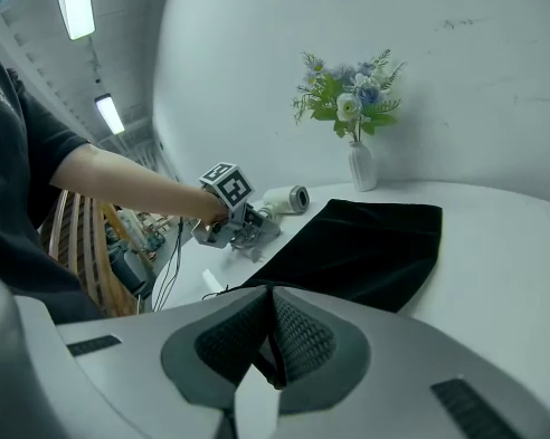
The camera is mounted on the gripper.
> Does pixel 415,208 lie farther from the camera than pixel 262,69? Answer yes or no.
no
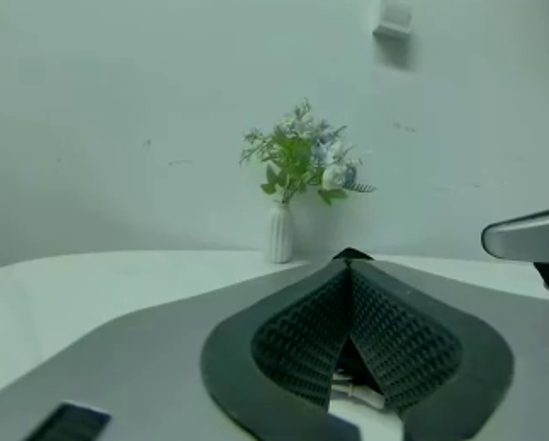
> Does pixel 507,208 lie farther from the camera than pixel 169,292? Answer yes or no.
yes
